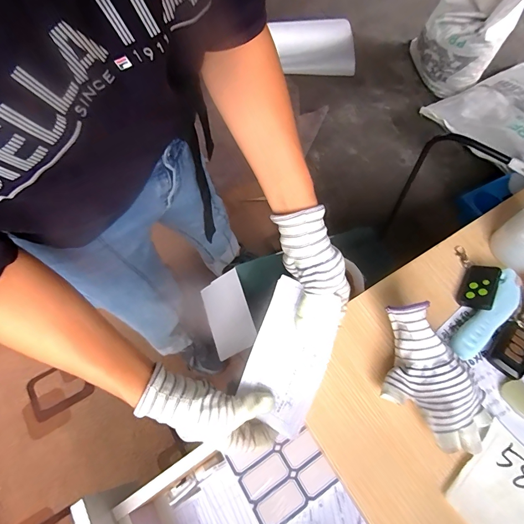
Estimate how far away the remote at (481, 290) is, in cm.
44.0
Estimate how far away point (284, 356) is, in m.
0.36
